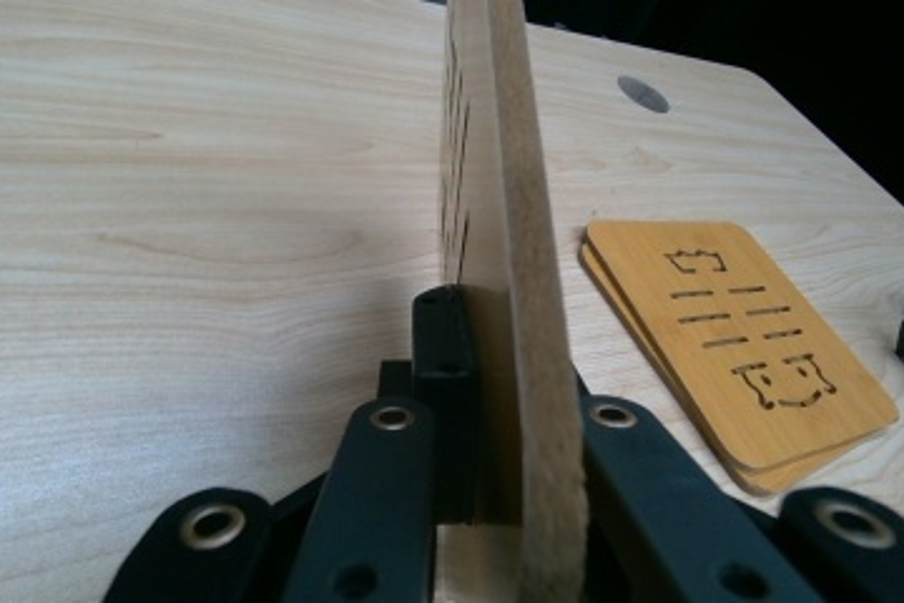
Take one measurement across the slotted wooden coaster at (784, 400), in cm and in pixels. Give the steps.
True size ≈ 14.2 cm
Edges: (659, 222), (827, 461)
Size in pixels = sqrt((827 - 659)^2 + (461 - 222)^2) = 292 px
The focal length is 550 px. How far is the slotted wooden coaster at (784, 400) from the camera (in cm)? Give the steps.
Depth = focal length * true size / size in pixels = 550 * 14.2 / 292 = 26.7 cm
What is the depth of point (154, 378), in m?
0.167
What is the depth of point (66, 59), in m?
0.237
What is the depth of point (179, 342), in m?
0.176
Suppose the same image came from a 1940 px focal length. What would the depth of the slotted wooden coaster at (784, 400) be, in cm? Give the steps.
Depth = focal length * true size / size in pixels = 1940 * 14.2 / 292 = 94.3 cm
